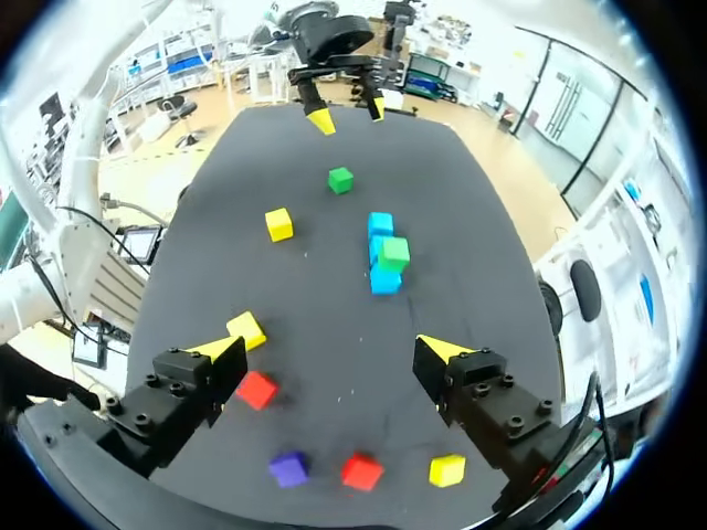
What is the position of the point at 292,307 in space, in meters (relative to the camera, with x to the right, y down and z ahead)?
(-0.056, 0.060, 0.274)

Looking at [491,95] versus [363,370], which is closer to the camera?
[363,370]

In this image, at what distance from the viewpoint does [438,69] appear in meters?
2.83

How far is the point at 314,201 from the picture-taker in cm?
37.1

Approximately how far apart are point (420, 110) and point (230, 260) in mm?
3367

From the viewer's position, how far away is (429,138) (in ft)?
1.79

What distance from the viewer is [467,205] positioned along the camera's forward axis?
0.41 metres

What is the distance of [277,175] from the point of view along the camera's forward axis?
1.319 feet

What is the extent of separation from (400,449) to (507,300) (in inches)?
10.83

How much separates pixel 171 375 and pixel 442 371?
97mm

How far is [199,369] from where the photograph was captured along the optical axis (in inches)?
2.41

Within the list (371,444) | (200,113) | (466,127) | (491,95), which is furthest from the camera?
(491,95)

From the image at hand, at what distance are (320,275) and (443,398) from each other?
0.24 metres

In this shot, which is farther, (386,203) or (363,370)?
(386,203)

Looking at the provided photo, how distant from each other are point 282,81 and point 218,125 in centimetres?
96.2

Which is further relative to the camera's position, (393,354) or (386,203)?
(386,203)

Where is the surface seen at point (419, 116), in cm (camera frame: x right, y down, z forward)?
(104.5, -183.3, 249.7)

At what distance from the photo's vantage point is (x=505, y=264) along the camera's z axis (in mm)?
340

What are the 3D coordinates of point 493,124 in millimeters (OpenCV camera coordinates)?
(2790, -2412, 3004)

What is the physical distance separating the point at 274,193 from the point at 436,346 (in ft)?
1.16

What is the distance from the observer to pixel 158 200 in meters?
1.39

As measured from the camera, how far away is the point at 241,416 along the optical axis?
195 mm

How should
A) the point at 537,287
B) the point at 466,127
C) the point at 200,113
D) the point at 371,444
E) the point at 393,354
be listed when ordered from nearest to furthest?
1. the point at 371,444
2. the point at 393,354
3. the point at 537,287
4. the point at 200,113
5. the point at 466,127
